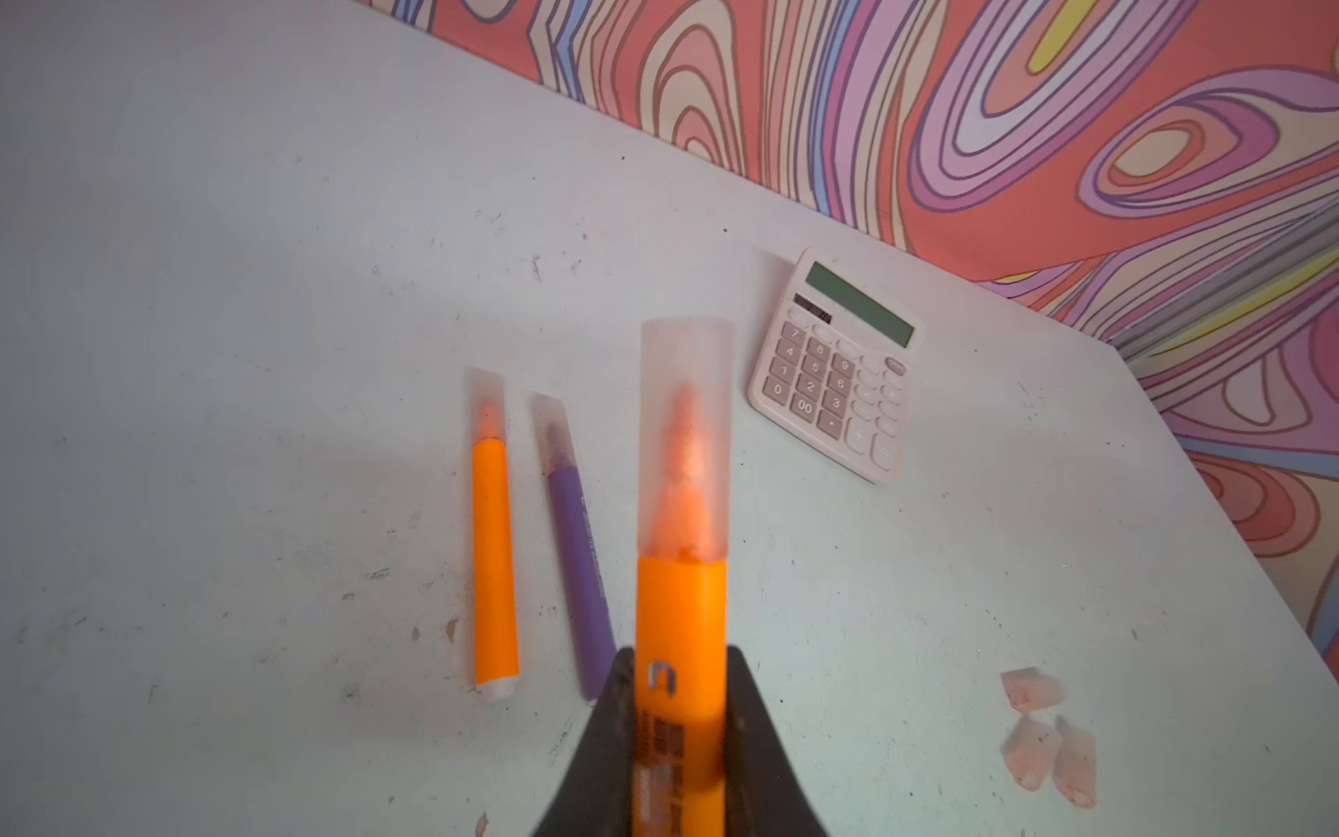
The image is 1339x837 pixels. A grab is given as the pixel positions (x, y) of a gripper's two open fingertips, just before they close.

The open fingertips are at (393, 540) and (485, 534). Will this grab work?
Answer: No

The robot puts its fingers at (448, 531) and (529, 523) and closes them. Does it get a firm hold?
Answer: Yes

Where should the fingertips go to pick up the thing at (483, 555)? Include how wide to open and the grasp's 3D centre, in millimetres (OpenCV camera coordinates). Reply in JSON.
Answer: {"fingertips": [[444, 534], [534, 525]], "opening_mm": 37, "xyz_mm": [-81, 49, 206]}

